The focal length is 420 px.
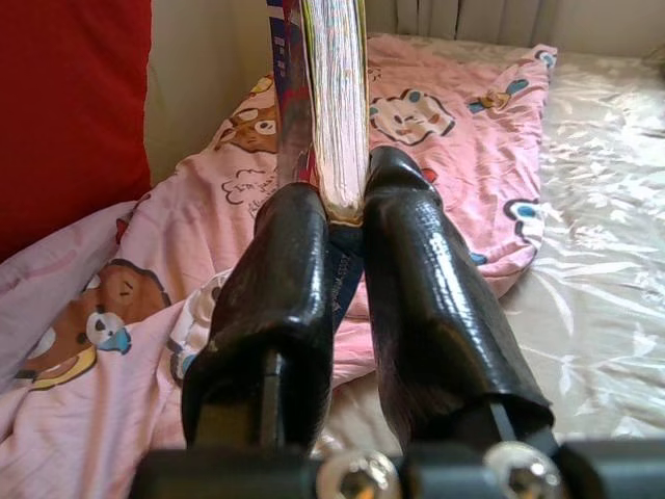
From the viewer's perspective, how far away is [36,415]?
13.63 inches

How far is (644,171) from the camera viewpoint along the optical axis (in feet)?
2.441

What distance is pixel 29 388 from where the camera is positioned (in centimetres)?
36.9

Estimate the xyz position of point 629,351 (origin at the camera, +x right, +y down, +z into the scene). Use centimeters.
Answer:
(35.8, 12.5, 48.7)

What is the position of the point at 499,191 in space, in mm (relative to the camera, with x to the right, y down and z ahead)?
(275, -89, 665)

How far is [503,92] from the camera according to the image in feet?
2.930

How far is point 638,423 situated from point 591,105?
74.7 cm

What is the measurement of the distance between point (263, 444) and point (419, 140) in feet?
2.559

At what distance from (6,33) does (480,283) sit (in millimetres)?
518

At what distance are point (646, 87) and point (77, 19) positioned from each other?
114.5 cm

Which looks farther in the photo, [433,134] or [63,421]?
[433,134]

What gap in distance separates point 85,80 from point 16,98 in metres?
0.084

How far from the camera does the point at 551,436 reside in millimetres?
71

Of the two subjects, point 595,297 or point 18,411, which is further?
point 595,297

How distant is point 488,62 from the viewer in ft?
3.367

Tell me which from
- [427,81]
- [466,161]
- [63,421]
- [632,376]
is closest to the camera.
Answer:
[63,421]

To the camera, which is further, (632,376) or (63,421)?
(632,376)

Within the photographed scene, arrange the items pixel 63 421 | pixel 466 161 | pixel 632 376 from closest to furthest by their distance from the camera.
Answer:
pixel 63 421 → pixel 632 376 → pixel 466 161

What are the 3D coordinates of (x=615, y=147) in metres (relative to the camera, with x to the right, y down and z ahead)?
(0.564, -0.196, 0.802)

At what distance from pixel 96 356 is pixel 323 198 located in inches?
16.11

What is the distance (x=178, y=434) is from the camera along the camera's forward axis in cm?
36.6

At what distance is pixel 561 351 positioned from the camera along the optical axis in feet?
1.599

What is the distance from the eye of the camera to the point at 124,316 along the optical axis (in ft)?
1.638
